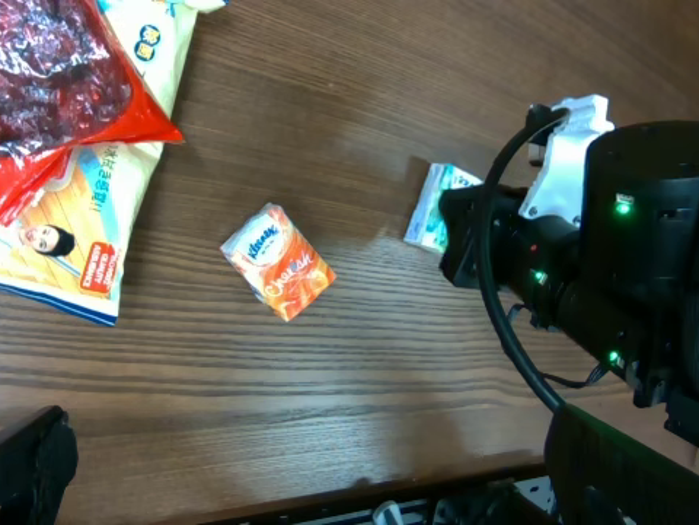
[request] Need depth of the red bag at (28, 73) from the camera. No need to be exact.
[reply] 8 inches
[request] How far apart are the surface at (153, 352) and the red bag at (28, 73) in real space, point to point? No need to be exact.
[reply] 8 inches
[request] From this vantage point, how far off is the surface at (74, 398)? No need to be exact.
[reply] 12 inches
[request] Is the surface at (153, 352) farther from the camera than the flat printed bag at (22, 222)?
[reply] Yes
